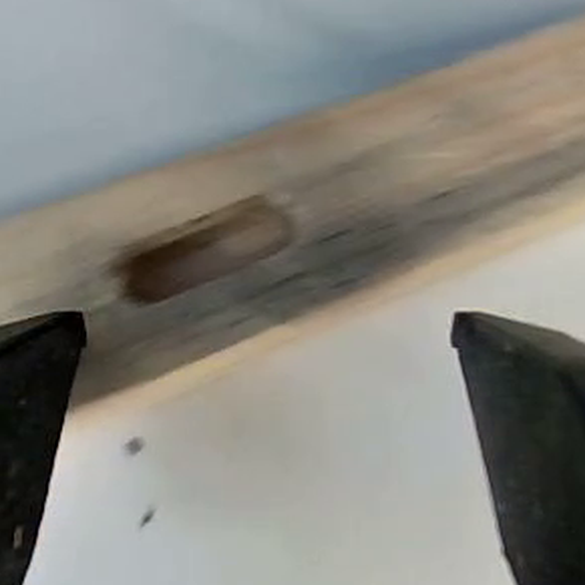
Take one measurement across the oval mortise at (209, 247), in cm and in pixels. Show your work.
Physical size ≈ 3.2 cm
Endpoints: (125, 281), (286, 217)
Size in pixels = sqrt((286 - 125)^2 + (281 - 217)^2) = 173 px
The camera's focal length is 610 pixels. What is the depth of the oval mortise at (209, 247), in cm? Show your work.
Distance = focal length * physical size / size in pixels = 610 * 3.2 / 173 = 11.3 cm
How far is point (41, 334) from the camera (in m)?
0.087
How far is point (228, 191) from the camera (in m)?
0.115
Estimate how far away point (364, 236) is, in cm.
11.5
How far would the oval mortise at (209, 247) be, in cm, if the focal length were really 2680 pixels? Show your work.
Distance = focal length * physical size / size in pixels = 2680 * 3.2 / 173 = 49.6 cm
